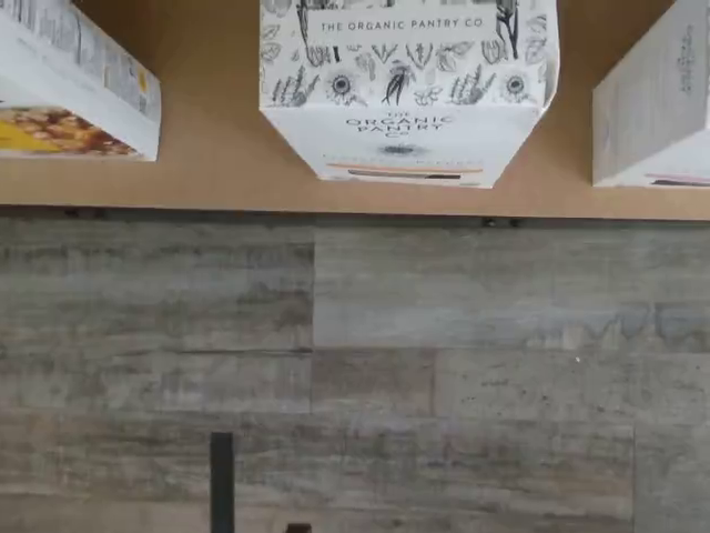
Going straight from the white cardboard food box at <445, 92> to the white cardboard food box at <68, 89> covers one hundred ninety-eight millimetres.
